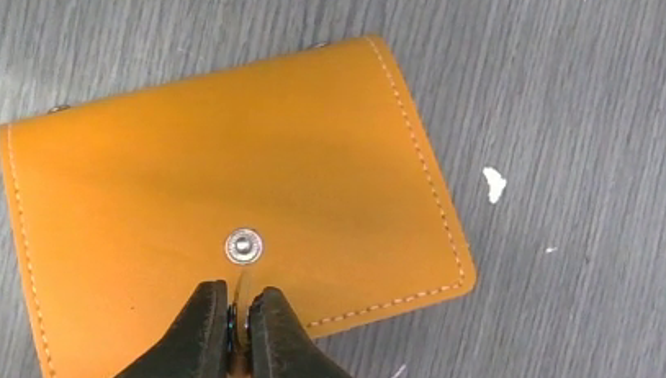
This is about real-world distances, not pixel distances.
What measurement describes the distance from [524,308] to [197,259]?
109 millimetres

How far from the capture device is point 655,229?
23.2cm

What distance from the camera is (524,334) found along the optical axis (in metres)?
0.22

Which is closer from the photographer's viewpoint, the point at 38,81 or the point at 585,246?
the point at 38,81

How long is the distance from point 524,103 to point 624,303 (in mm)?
70

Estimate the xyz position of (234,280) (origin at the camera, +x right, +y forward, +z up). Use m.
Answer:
(-0.023, 0.162, -0.021)

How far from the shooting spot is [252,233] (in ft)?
0.55

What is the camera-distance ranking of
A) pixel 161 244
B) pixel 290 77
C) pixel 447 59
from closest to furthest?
pixel 161 244 < pixel 290 77 < pixel 447 59

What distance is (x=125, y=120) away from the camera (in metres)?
0.17

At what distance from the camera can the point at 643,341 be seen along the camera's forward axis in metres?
0.23

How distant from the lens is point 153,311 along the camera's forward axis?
157 millimetres

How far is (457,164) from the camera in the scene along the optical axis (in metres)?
0.22

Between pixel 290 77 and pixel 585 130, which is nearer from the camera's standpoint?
pixel 290 77

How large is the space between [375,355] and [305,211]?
0.06m

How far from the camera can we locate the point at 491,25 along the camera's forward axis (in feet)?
0.72

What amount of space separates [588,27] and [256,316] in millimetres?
153

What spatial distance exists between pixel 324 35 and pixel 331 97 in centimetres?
3.2

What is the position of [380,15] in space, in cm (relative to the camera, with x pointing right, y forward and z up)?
(1.3, 21.0, 5.0)

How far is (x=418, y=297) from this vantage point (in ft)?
0.55

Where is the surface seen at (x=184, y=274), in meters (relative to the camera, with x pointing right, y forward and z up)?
(-0.035, 0.161, -0.020)

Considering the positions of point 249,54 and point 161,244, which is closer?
point 161,244

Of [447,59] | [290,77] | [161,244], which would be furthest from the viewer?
[447,59]

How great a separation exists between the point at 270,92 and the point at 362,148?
0.03 metres
